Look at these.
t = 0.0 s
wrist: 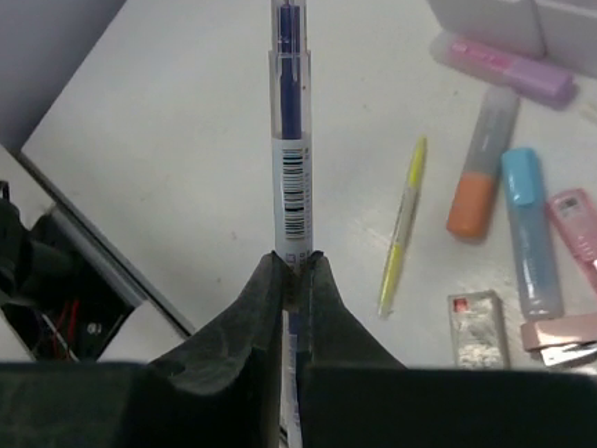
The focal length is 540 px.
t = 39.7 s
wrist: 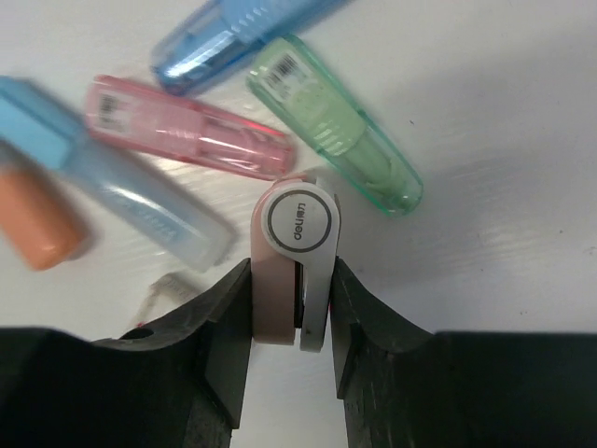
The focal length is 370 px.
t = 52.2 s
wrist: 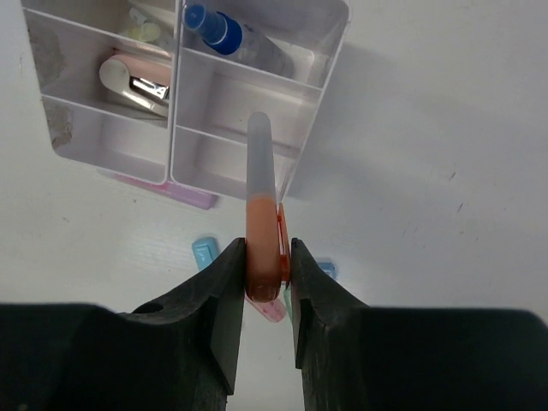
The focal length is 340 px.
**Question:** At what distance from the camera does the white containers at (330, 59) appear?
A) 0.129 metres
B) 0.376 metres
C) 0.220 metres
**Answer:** C

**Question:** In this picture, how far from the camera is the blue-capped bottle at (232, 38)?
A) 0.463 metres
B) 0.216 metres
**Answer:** B

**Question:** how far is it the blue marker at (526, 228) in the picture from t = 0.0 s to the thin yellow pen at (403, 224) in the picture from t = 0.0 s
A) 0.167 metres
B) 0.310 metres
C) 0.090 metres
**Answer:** C

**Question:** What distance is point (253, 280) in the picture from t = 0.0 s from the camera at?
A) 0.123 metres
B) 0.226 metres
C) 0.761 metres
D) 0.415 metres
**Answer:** A

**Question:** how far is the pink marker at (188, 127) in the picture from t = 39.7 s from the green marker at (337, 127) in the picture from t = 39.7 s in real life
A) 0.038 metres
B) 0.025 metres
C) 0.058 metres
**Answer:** C

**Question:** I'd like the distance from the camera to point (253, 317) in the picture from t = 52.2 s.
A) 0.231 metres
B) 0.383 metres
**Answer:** B

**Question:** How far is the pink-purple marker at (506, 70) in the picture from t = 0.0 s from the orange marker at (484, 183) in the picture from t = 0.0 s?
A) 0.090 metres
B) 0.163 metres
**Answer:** A

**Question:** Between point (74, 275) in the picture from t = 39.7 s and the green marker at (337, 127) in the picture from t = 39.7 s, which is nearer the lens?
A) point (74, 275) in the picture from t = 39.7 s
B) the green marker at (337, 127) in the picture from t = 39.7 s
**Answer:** B

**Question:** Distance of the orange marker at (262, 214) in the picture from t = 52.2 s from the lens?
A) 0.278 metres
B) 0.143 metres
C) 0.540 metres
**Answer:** B

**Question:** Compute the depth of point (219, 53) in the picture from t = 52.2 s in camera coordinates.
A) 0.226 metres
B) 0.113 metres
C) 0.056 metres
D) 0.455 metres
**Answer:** A

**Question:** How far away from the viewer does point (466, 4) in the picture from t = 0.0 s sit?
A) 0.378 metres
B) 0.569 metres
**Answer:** A

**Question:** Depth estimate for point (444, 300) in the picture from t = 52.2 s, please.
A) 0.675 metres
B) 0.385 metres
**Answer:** B

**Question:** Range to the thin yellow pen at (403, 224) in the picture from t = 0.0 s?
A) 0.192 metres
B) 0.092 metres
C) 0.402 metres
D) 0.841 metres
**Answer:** C

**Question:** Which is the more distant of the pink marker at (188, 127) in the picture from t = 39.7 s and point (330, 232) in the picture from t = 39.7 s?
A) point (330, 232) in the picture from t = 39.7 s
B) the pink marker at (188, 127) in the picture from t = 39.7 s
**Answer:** B

